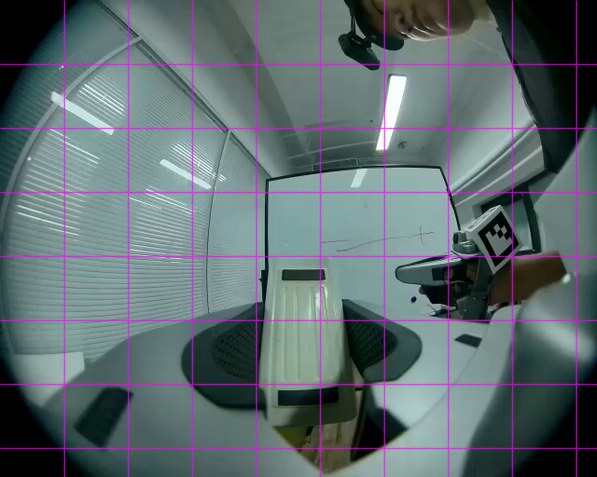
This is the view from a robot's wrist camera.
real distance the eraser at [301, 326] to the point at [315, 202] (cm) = 77.6
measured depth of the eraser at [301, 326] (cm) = 7.7
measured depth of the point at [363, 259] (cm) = 70.3
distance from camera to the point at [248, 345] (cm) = 6.5
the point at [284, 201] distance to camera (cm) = 84.0
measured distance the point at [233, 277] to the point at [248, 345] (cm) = 121.4
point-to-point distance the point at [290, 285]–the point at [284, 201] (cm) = 79.1
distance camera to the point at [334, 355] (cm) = 6.6
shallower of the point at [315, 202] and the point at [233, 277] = point at [315, 202]
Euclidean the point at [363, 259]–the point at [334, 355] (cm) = 71.1
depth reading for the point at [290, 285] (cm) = 9.4
